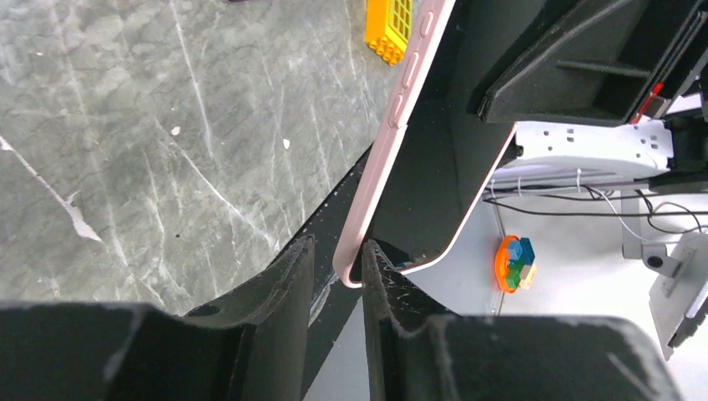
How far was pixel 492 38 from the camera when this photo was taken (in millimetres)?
122

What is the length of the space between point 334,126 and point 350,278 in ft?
0.880

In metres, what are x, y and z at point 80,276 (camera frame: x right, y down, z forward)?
(-0.159, 0.043, 0.207)

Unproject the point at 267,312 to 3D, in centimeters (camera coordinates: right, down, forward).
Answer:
(-1.8, 2.3, 7.4)

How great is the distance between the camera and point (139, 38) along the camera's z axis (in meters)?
0.241

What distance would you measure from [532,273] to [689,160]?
51.5 centimetres

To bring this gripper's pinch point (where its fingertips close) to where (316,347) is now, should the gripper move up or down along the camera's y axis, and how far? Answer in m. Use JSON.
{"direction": "down", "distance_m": 0.123}

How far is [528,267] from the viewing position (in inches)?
34.20

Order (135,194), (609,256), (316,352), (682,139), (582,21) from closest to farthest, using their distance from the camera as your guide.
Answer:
(582,21)
(135,194)
(316,352)
(682,139)
(609,256)

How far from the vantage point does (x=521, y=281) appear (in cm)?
85.3

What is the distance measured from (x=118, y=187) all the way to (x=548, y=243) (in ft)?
3.467

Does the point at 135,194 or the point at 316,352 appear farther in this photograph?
the point at 316,352

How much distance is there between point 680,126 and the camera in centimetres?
42.6

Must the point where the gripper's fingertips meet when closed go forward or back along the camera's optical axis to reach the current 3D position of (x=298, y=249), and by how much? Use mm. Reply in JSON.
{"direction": "back", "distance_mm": 23}

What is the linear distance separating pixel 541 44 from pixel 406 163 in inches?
2.65

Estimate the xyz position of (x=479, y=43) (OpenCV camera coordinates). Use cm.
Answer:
(4.2, -5.3, 11.9)

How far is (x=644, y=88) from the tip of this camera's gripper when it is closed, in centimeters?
14.9

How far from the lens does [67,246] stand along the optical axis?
204 mm

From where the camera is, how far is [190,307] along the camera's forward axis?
10.18 inches

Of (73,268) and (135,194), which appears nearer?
(73,268)

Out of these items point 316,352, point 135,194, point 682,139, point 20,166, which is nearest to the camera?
point 20,166

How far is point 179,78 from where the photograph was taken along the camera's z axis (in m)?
0.262

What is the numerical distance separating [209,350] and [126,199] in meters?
0.224

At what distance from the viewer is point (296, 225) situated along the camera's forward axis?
0.347 metres

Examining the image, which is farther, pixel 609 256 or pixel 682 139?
pixel 609 256

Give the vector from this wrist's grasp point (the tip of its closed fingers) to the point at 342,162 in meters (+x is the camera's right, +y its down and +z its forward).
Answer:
(-0.006, -0.063, 0.258)

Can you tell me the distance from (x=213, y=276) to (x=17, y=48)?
0.177 m
